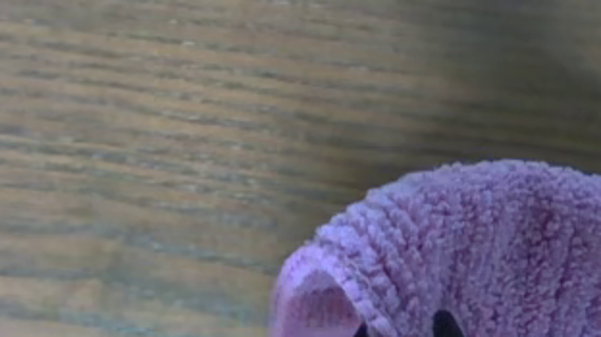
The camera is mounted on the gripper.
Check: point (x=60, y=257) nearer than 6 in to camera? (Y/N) N.
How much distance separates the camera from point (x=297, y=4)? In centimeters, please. 19.5
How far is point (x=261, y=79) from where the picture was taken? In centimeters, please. 19.0
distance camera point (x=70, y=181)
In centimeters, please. 18.6
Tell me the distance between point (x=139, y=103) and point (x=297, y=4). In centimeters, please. 5.5
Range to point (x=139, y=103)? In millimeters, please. 190
